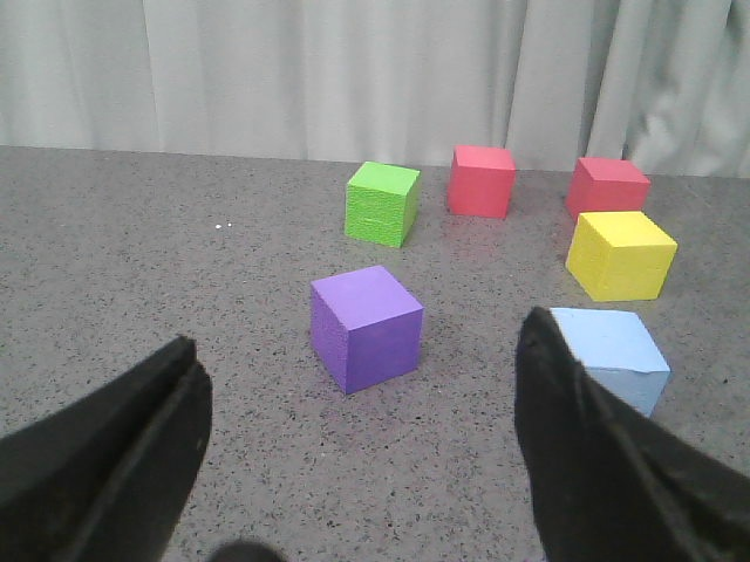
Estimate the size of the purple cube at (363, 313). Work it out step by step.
Physical size ≈ 8.1 cm
Edges: (353, 272), (381, 381)
Size in the image = √((381 − 353)² + (381 − 272)²) = 113 px
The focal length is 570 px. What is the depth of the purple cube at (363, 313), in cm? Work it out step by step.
Depth = focal length × physical size / size in the image = 570 × 8.1 / 113 = 40.9 cm
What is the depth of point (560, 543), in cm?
9.4
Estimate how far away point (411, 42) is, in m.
0.675
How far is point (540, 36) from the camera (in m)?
0.665
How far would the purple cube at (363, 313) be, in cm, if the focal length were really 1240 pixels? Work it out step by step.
Depth = focal length × physical size / size in the image = 1240 × 8.1 / 113 = 88.9 cm
